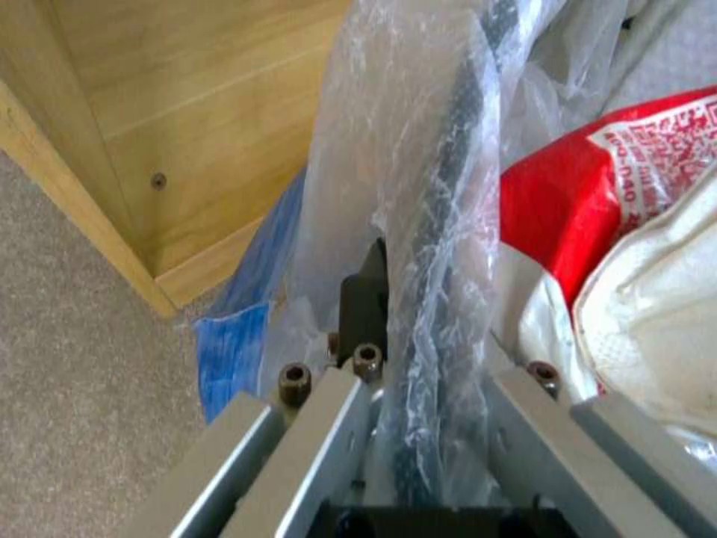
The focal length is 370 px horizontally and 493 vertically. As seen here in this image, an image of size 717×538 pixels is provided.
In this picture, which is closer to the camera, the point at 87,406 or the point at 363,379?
the point at 363,379

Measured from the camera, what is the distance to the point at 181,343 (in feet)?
1.30

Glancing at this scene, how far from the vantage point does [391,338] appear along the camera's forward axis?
9.8cm

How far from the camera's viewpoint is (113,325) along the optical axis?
385 millimetres

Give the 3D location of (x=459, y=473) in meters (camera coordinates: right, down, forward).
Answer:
(0.026, 0.038, 0.092)

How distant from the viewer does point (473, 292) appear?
97 millimetres

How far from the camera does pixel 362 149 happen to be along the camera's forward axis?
0.14m

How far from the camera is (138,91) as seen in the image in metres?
0.38

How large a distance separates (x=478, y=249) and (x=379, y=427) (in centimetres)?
4.4

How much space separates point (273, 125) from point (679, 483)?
0.42 metres

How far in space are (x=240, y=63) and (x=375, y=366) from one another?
420 mm

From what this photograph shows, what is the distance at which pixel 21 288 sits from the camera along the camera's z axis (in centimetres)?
37.4

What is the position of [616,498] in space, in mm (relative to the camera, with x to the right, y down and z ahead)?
(45, 30, 63)

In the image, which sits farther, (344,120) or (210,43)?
(210,43)

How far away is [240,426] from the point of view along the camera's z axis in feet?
0.26

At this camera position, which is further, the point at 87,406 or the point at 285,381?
the point at 87,406
